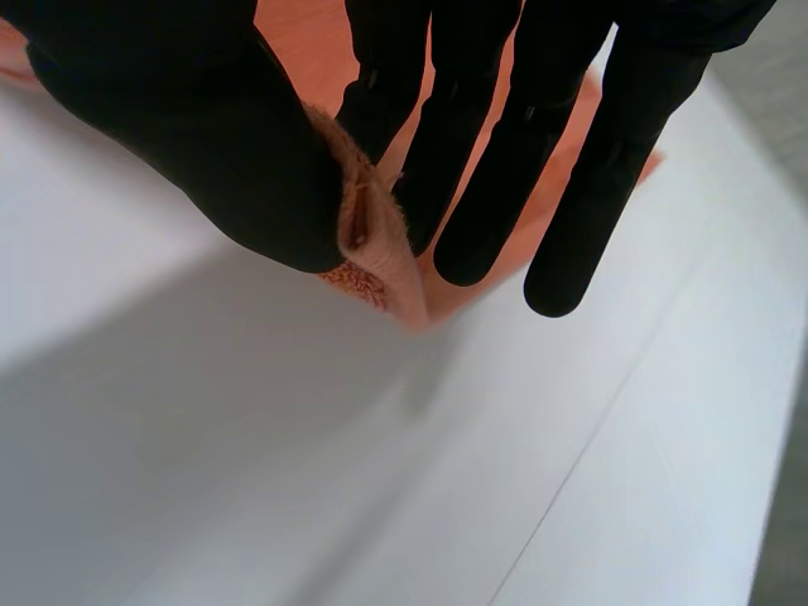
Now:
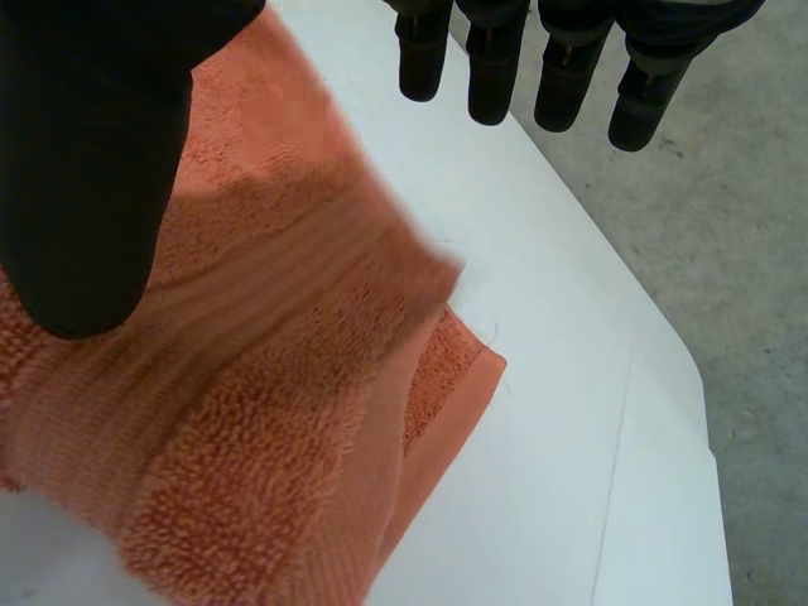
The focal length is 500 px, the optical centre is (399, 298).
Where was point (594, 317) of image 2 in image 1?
[692, 170]
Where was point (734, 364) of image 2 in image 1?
out of view
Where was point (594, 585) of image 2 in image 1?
[642, 350]
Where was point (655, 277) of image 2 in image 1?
[785, 143]
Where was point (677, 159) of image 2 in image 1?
out of view
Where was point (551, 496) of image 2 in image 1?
[613, 285]
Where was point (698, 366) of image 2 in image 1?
out of view
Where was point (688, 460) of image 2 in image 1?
[777, 305]
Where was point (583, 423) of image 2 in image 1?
[658, 246]
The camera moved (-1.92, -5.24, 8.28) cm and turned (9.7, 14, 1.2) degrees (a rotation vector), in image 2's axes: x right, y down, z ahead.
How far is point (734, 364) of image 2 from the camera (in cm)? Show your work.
Same point in image 1: out of view, so can't triangulate
Depth by eye ≈ 57.3 cm
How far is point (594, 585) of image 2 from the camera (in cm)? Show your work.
Same point in image 1: (642, 350)
Lens distortion: small
Corrected for the turn = (642, 350) rotated by (-9.7, -14, -1.2) degrees = (511, 427)
Disparity in y = 427 − 585 = -158 px
Pixels from centre = 427 − 298 = 129 px
Depth = (focal length × move down − pixels from centre × move ahead) ÷ disparity = (500 × (-5.24) − 129 × 8.28) ÷ (-158) = (-2620 − 1068.12) ÷ (-158) = -3688.12 ÷ (-158) = 23.3 cm
